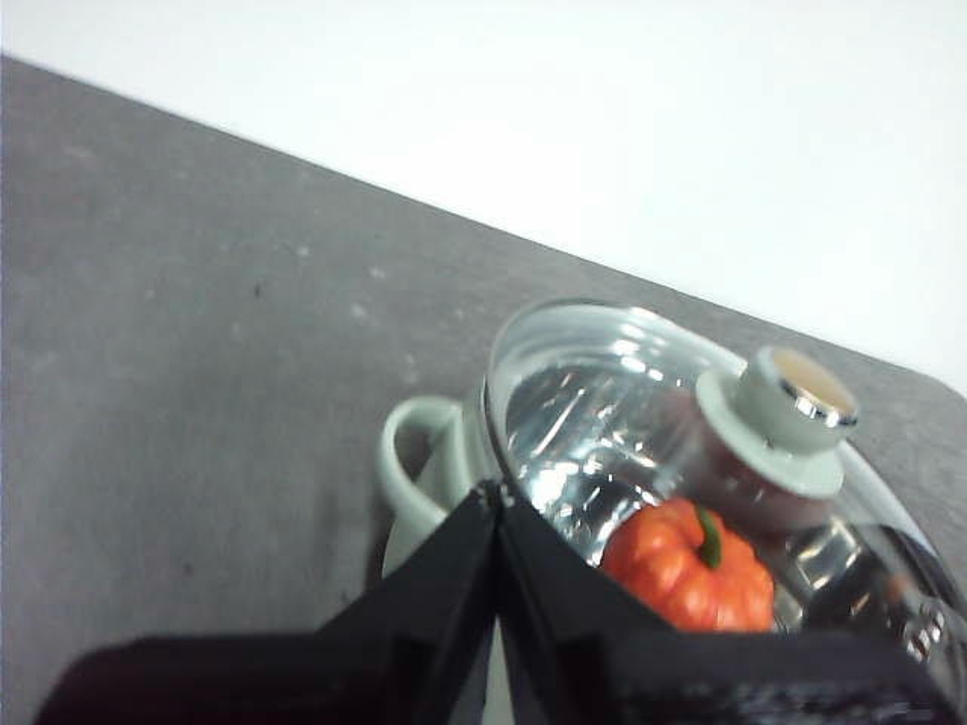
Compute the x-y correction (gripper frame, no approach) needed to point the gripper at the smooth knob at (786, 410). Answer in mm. Right 111 mm and down 37 mm
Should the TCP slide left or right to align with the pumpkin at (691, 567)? Right
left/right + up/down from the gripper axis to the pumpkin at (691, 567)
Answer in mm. Right 84 mm and down 113 mm
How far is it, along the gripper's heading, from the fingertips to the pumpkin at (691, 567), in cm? Approximately 13.1 cm
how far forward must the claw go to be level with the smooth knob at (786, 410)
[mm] Approximately 125 mm
